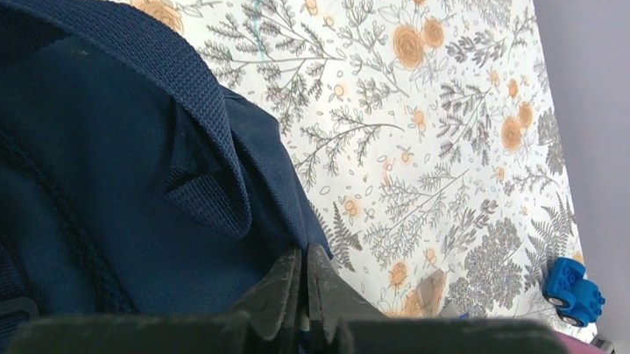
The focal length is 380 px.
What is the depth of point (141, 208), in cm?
15.5
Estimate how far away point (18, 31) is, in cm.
13.1
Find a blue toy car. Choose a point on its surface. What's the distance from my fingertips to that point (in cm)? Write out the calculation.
Where the fingertips would meet: at (305, 251), depth ≈ 14.9 cm
Blue toy car: at (570, 292), depth ≈ 46.8 cm
Forward = object depth - fingertip depth = 46.8 - 14.9 = 31.9 cm
Right of the fingertips ≈ 32.8 cm
Down from the fingertips ≈ 9.2 cm
Total distance = √(forward² + right² + down²) = √(31.9² + 32.8² + 9.2²) = 46.7 cm
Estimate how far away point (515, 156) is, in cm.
44.3
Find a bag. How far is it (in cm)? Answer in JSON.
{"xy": [124, 204], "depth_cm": 15.5}
